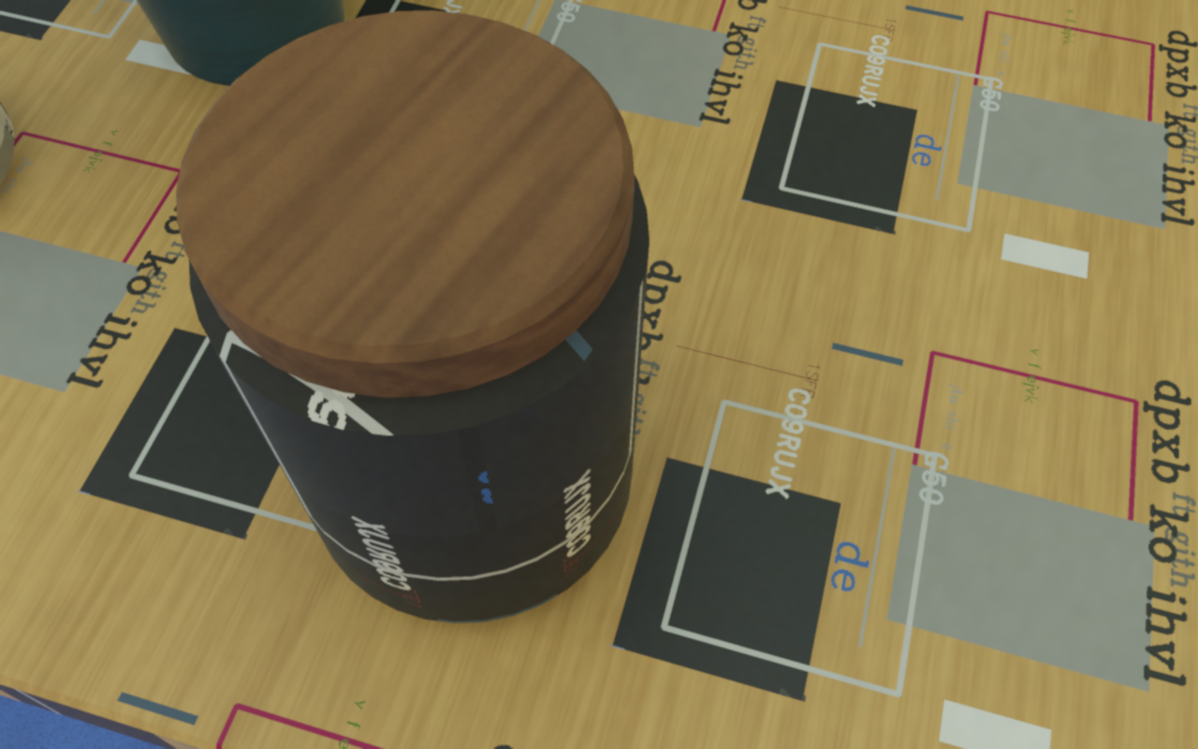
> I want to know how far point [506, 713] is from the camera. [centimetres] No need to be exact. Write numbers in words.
twenty-seven centimetres
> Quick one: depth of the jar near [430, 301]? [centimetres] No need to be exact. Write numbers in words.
eighteen centimetres
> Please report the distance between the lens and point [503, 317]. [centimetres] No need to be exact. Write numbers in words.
seventeen centimetres
